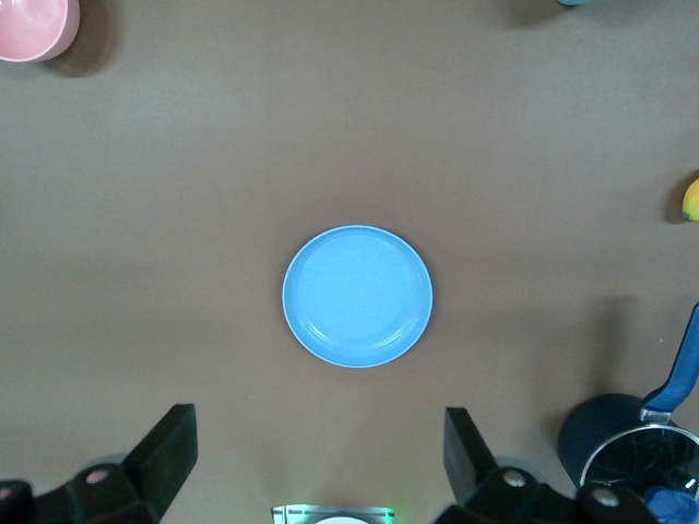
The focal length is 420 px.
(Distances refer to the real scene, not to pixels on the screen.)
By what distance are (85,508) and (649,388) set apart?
72.4 cm

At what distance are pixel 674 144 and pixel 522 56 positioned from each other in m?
0.223

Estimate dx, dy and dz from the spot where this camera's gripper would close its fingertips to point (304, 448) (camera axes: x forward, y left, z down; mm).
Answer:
(488, 64, 226)

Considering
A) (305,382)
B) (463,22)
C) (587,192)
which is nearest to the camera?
(463,22)

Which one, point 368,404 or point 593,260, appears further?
point 368,404

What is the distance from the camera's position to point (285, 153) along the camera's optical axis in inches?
21.32

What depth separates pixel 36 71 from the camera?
525mm

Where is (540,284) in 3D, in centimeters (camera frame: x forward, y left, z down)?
(57.5, -25.6, 2.8)

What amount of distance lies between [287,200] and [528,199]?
0.313 meters

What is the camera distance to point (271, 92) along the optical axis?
524 mm

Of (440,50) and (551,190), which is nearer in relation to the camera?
(440,50)

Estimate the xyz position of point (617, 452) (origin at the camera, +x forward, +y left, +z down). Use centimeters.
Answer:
(55.1, -35.0, 24.9)

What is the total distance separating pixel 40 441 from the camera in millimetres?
663

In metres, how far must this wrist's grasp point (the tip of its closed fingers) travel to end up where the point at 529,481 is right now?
0.082

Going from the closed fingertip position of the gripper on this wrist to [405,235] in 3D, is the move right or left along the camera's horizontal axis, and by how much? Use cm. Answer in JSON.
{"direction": "right", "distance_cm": 8.2}

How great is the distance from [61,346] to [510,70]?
727 mm

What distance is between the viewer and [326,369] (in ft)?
2.024

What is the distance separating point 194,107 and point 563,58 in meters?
0.456

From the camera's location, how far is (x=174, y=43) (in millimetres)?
513

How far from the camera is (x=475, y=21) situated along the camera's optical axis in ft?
1.631

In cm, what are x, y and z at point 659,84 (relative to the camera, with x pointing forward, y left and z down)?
(50.7, -37.2, -21.7)

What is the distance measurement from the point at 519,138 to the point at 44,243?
0.653 metres

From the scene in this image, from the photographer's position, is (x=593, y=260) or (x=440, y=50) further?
(x=593, y=260)

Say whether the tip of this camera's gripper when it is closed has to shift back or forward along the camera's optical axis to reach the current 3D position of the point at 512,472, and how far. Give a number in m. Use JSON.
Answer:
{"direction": "back", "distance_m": 0.058}

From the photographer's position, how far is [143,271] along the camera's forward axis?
588mm

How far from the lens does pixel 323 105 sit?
1.724 ft

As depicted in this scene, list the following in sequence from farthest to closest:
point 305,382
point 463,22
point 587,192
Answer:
1. point 305,382
2. point 587,192
3. point 463,22
